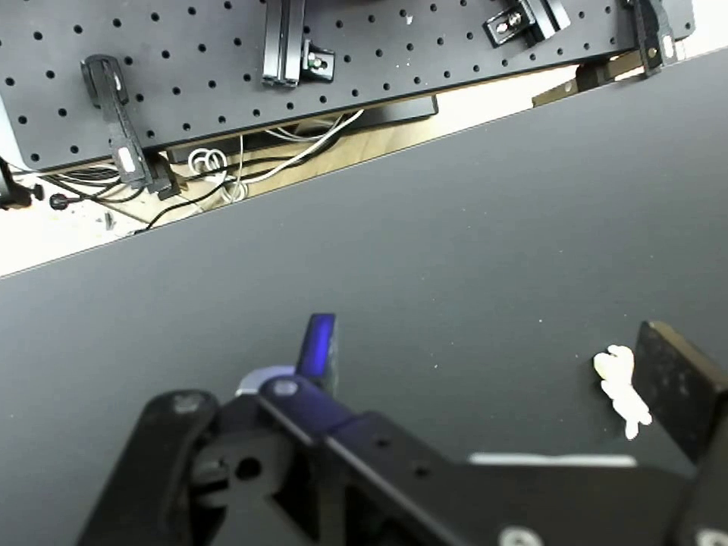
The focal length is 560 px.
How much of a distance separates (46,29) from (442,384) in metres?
0.46

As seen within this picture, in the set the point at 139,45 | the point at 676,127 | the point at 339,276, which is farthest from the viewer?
the point at 676,127

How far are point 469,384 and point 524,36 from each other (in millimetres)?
344

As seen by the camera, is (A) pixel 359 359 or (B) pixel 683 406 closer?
(B) pixel 683 406

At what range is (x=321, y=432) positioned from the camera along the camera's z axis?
0.317 feet

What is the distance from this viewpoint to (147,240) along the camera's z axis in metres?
0.49

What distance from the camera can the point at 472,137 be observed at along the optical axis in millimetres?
535

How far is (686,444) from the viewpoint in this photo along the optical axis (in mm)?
131

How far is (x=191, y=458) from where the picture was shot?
0.309 feet

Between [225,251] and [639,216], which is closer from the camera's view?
[225,251]

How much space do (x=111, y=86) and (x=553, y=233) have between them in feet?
1.39

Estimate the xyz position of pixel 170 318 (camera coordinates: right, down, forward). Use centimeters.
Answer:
(-17.1, 4.1, 50.0)

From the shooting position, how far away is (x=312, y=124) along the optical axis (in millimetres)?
1181

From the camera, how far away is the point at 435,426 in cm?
56.5

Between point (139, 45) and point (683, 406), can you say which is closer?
point (683, 406)

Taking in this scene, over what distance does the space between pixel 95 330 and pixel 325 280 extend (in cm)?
20.3

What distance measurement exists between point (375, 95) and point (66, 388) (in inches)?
14.68

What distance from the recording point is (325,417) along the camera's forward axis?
0.10 m

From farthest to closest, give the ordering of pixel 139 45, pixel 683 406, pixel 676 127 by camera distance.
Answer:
1. pixel 676 127
2. pixel 139 45
3. pixel 683 406

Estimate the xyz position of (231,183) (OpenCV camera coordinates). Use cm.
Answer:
(-27.4, -18.5, 116.9)

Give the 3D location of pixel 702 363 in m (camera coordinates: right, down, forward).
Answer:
(0.080, 0.021, 0.129)

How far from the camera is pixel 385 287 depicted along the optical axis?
0.54 m

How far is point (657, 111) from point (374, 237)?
1.073ft
